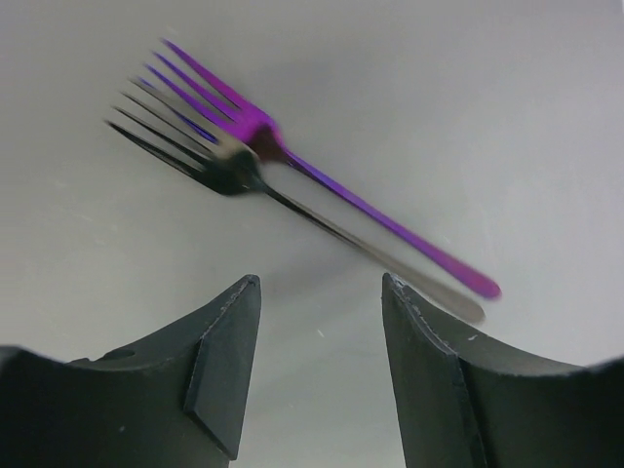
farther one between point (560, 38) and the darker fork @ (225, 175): Point (560, 38)
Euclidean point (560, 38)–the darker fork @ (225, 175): 210 mm
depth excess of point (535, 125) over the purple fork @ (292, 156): 50 mm
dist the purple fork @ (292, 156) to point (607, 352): 271 mm
